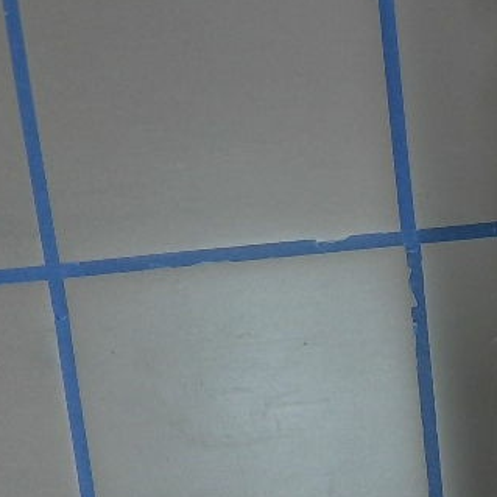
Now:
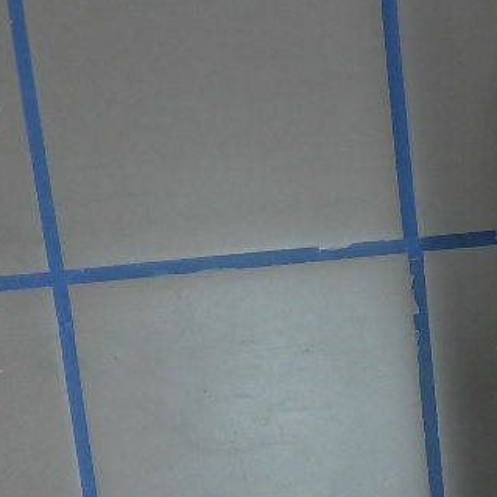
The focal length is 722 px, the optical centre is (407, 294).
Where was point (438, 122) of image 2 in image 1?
[435, 113]
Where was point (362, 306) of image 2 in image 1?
[359, 299]
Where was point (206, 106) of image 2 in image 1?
[202, 98]
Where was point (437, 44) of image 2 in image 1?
[434, 34]
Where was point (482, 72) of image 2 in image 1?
[479, 63]
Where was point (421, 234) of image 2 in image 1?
[419, 226]
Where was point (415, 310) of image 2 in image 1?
[412, 303]
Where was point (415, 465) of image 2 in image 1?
[413, 458]
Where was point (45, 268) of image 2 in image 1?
[41, 262]
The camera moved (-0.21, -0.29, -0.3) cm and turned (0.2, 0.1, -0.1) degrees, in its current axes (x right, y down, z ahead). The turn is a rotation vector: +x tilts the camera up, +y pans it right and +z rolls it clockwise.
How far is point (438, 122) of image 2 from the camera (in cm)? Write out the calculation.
Same point in image 1: (435, 113)
Lens distortion: small
With the camera's turn undone = (435, 113) rotated by (-0.2, -0.1, 0.1) degrees = (434, 116)
Parallax in y = 116 - 122 = -6 px, too small to triangulate
Depth by eye ≈ 47.0 cm
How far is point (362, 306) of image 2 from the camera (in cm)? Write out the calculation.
Same point in image 1: (359, 299)
Lens distortion: small
With the camera's turn undone = (359, 299) rotated by (-0.2, -0.1, 0.1) degrees = (358, 301)
Parallax in y = 301 - 306 = -5 px, too small to triangulate
Depth by eye ≈ 48.5 cm
